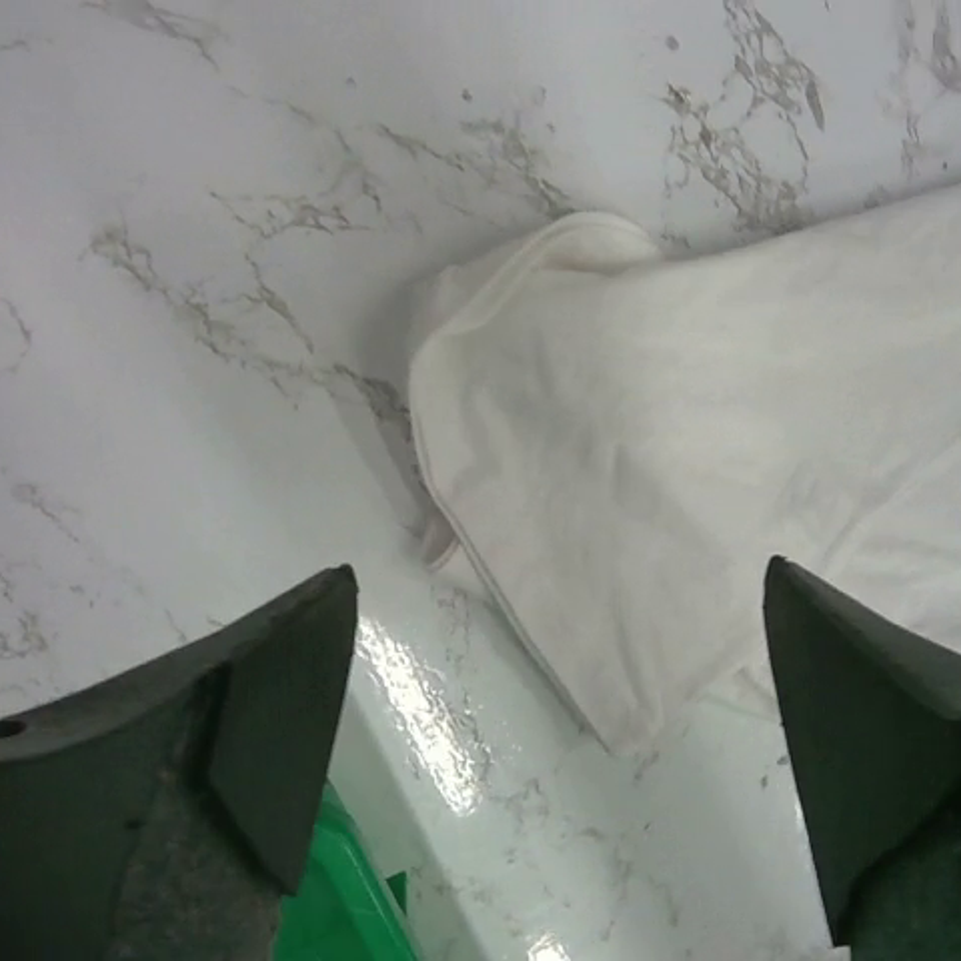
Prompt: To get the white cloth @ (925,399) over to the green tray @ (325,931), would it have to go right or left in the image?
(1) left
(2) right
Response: 1

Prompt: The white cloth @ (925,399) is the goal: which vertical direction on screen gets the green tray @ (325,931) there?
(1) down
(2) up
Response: 2

